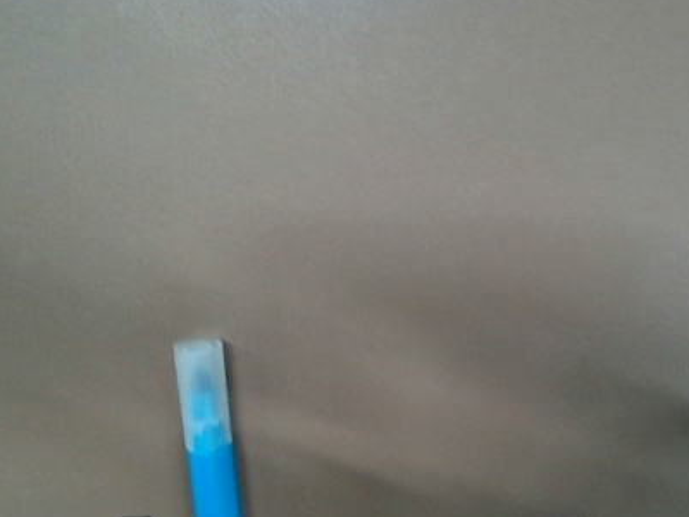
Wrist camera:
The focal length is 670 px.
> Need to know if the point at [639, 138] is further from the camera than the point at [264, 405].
no
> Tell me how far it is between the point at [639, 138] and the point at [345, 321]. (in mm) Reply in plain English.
From the point at [639, 138] to the point at [345, 321] it is 106 millimeters.
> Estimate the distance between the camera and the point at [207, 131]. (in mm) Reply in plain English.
The depth of the point at [207, 131] is 211 millimeters.
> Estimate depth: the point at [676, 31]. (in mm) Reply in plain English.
From the viewpoint of this photo, the point at [676, 31] is 187 millimeters away.
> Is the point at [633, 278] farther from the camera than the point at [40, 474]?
no
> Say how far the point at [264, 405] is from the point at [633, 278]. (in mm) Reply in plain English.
A straight line from the point at [264, 405] to the point at [633, 278] would be 127 millimeters long.
